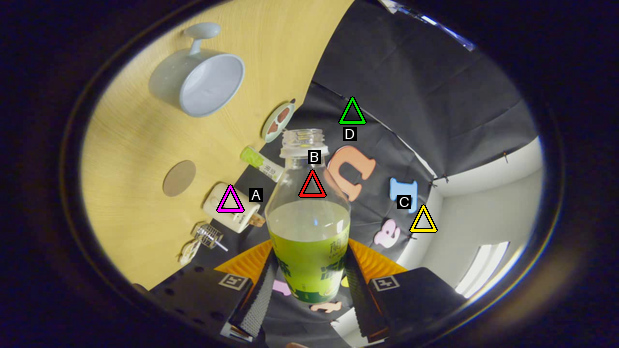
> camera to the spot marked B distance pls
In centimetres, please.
The camera sees the spot marked B at a depth of 10.5 cm.
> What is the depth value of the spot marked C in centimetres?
In this image, the depth of the spot marked C is roughly 117.1 cm.
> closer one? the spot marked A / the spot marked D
Comparing the spot marked A with the spot marked D, the nearer to the camera is the spot marked A.
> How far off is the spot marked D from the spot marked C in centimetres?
The 3D distance between the spot marked C and the spot marked D comes to 127.7 cm.
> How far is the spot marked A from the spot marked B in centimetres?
Going straight from the spot marked A to the spot marked B covers 46.5 cm.
